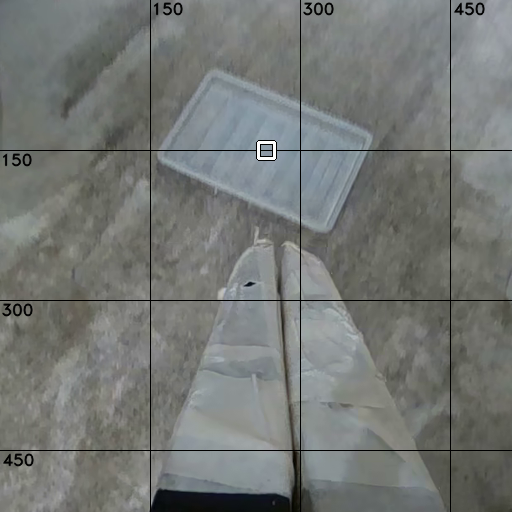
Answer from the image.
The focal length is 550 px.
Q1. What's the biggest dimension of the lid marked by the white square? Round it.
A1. 0.27 m

